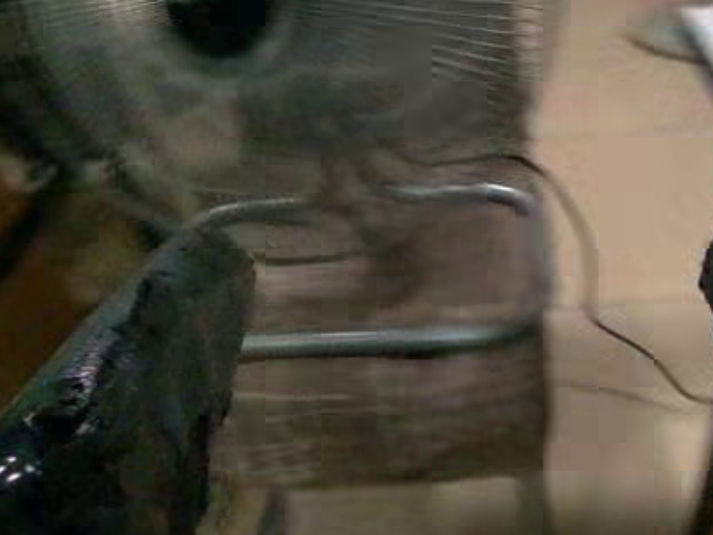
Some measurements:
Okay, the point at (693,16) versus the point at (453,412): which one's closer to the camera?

point at (693,16)

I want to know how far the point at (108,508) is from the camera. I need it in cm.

6.9

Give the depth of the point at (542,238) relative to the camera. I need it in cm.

66.6

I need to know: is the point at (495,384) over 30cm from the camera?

yes

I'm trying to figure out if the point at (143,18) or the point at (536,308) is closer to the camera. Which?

point at (143,18)

